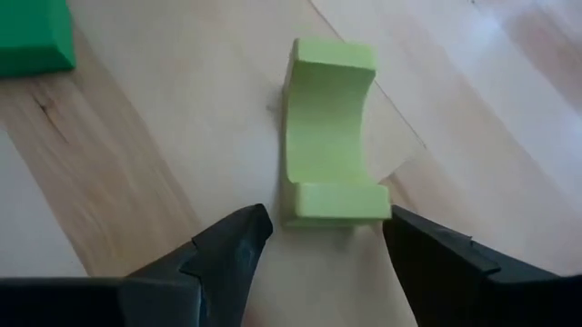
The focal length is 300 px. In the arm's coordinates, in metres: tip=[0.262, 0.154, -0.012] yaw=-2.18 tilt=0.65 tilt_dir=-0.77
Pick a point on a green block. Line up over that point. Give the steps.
Green block: at (37, 53)
Spot straight below the gripper: (323, 216)
Error right in the picture ~ -0.098 m
Error up in the picture ~ 0.049 m
Picture right, in the arm's axes = (cos(yaw), sin(yaw)) = (cos(-2.18), sin(-2.18)) = (-0.572, -0.820)
Picture up, in the arm's axes = (-sin(yaw), cos(yaw)) = (0.820, -0.572)
Move = error right * picture right + error up * picture up = -0.098 * (-0.572, -0.820) + 0.049 * (0.820, -0.572) = (0.096, 0.052) m
New position = tip + move = (0.262, 0.154) + (0.096, 0.052) = (0.358, 0.206) m
Length of the move = sqrt(0.096**2 + 0.052**2) = 0.109 m
Lined up already (within 0.02 m)? 0.109 >= 0.02, so no
